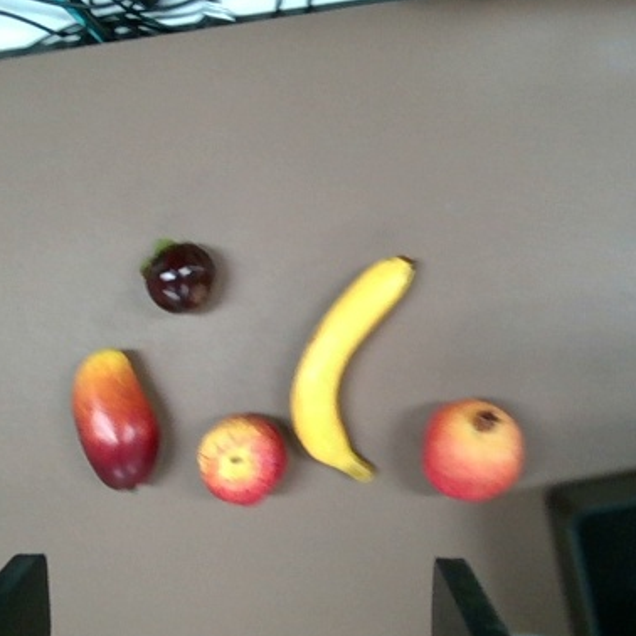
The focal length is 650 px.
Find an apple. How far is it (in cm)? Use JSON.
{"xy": [243, 460], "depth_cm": 51.8}
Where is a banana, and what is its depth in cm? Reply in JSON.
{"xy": [333, 372], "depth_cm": 53.7}
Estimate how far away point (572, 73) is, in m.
0.55
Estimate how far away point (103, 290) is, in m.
0.60
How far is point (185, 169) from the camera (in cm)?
58.7
